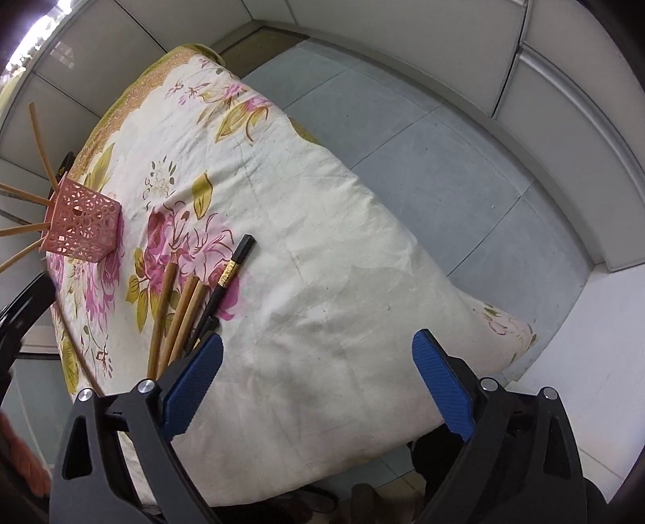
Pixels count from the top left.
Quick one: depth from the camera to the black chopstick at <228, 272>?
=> Relative to the camera, the black chopstick at <228, 272> sits at a depth of 170mm.
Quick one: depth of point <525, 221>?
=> Relative to the camera, point <525, 221> sits at a depth of 389mm.
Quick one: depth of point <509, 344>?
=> Relative to the camera, point <509, 344> sits at a depth of 135mm.
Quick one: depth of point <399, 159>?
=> Relative to the camera, point <399, 159> sits at a depth of 487mm.
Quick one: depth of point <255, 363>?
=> Relative to the camera, point <255, 363> sits at a depth of 157mm.
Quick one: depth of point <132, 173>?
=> Relative to the camera, point <132, 173> sits at a depth of 254mm.
